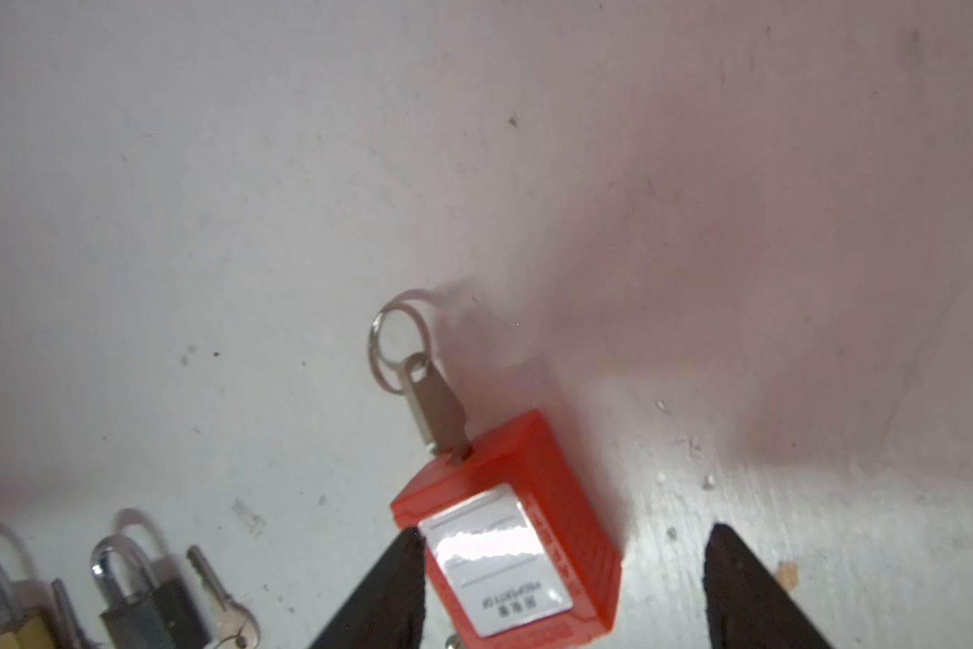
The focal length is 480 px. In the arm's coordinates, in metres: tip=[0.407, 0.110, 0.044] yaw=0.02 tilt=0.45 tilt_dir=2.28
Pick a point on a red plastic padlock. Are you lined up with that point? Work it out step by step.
Red plastic padlock: at (507, 542)
Where the gripper would land: (573, 503)
Offset right in the image ≈ -0.013 m
Offset up in the image ≈ -0.007 m
Image right, in the arm's axes = (cos(yaw), sin(yaw)) = (cos(0.02), sin(0.02)) = (1.000, 0.020)
Image up, in the arm's axes = (-sin(yaw), cos(yaw)) = (-0.020, 1.000)
Move = offset right · image right + offset up · image up = -0.013 · (1.000, 0.020) + (-0.007) · (-0.020, 1.000) = (-0.013, -0.007) m
New position = tip + move = (0.407, 0.110) + (-0.013, -0.007) = (0.394, 0.103) m
Length of the move = √((-0.013)² + (-0.007)²) = 0.015 m
Lined up (within 0.02 m)? 0.015 < 0.02, so yes
